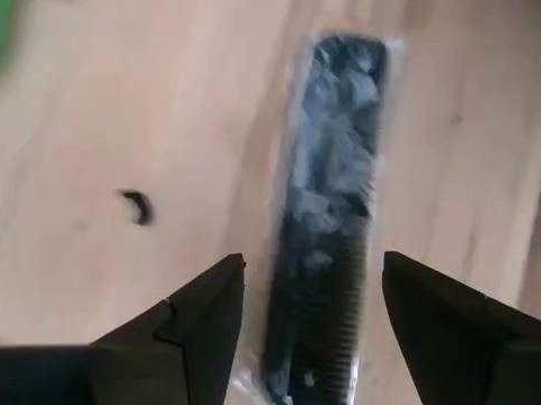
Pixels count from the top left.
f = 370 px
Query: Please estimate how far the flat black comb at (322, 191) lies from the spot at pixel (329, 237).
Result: around 1.5 centimeters
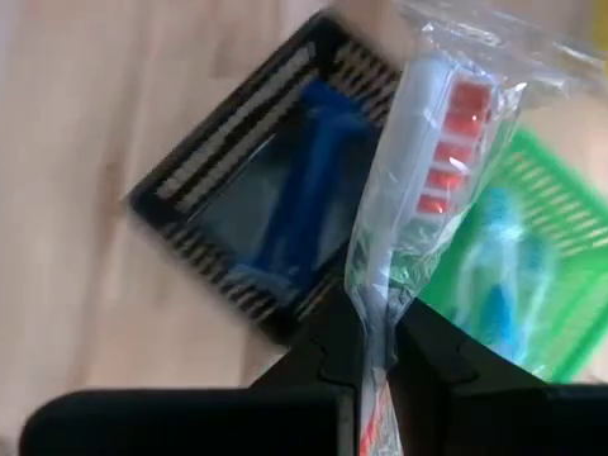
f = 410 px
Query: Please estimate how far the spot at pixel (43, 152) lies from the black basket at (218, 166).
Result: around 12.0 centimeters
